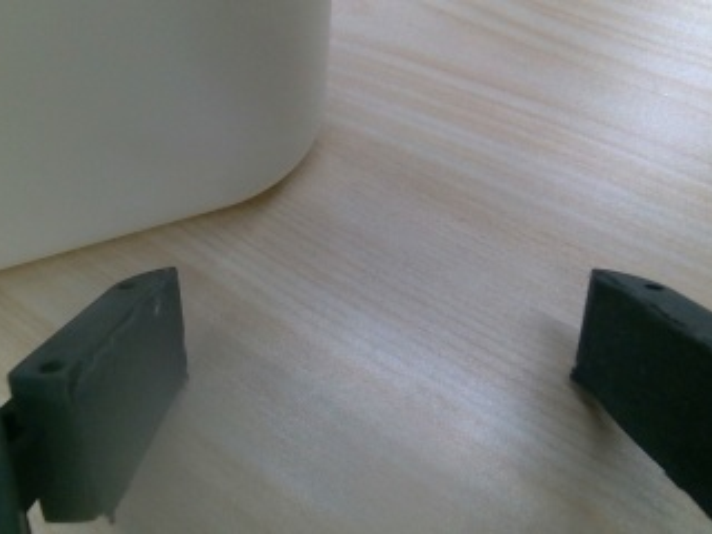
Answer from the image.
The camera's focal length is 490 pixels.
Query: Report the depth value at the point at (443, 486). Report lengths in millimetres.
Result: 92
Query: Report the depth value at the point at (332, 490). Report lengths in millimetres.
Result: 91
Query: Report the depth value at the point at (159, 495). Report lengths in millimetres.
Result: 90
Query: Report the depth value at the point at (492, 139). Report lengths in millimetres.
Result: 133
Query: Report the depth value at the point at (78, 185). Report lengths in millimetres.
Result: 89
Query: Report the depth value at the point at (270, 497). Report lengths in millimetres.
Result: 90
